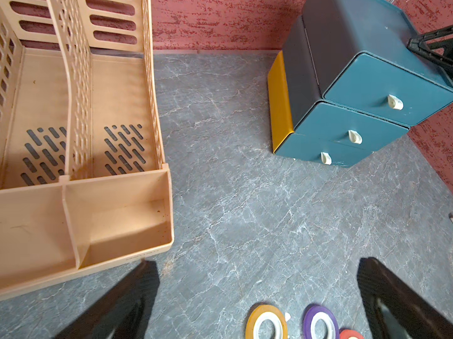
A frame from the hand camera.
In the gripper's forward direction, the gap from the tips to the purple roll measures 103 millimeters.
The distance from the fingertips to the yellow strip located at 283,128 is 296 millimeters.
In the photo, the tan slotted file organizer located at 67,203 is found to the left of the gripper.
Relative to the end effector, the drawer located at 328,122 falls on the right.
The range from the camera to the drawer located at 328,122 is 333 millimeters.
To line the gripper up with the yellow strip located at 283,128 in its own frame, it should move 44 millimeters to the right and 50 millimeters down.
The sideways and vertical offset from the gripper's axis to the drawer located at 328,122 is 111 millimeters to the right and 27 millimeters down.
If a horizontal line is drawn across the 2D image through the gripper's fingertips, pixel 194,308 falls below it.
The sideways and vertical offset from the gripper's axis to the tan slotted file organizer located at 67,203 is 162 millimeters to the left and 31 millimeters down.
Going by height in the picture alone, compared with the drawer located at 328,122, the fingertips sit lower.
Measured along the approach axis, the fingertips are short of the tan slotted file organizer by 78 millimeters.
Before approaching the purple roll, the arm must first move 84 millimeters to the right and 236 millimeters down.
